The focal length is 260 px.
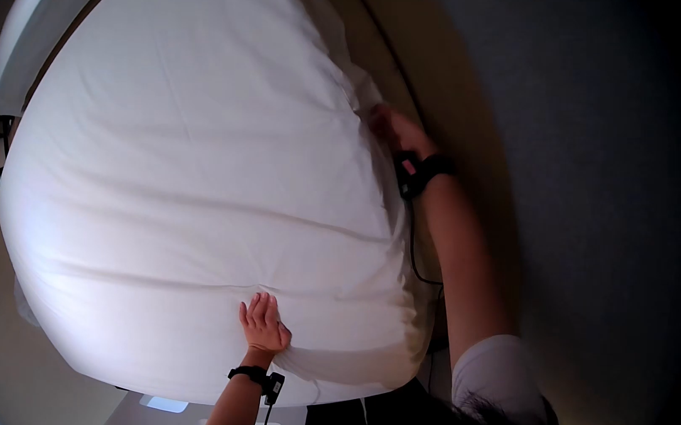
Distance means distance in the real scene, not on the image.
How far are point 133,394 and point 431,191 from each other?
249.7 centimetres

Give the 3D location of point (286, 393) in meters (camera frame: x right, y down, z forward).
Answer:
(-0.118, 0.428, 0.495)

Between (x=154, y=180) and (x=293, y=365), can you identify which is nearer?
(x=154, y=180)

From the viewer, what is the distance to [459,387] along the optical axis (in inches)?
7.40

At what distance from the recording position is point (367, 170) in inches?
14.40

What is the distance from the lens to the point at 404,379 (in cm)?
45.7

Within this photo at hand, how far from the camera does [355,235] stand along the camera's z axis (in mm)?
385

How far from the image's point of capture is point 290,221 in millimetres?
387

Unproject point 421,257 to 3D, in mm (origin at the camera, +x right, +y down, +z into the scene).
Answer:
(142, 76, 433)

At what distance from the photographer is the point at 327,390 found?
0.480m

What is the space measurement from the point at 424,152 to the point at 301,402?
601mm

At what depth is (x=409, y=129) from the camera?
404 mm

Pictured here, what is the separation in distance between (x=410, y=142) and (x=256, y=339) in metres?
0.476

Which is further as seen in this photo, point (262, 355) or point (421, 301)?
point (421, 301)

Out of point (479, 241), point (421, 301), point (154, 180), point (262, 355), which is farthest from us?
point (421, 301)

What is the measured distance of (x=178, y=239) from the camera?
16.36 inches

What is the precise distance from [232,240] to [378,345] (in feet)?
1.075

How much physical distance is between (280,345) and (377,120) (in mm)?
466

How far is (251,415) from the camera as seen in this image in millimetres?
318

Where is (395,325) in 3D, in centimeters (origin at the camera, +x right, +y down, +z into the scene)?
(10.2, 19.8, 42.3)

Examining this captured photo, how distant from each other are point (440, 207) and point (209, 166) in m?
0.352

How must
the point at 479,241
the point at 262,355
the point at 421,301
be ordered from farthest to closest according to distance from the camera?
the point at 421,301, the point at 262,355, the point at 479,241
